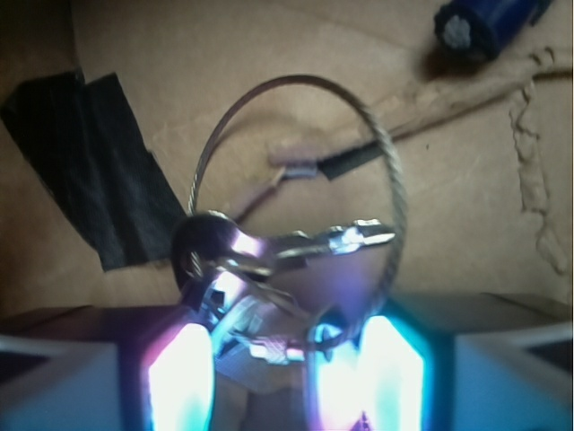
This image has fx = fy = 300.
| straight-line distance the spot at pixel (397, 280) to the spot at pixel (422, 114) (mm) | 35 |
| the spot at pixel (159, 276) camera range (mm) | 72 |
| the spot at pixel (422, 114) depth (mm) | 58 |
| camera-to-spot at pixel (435, 260) distance (mm) | 62 |
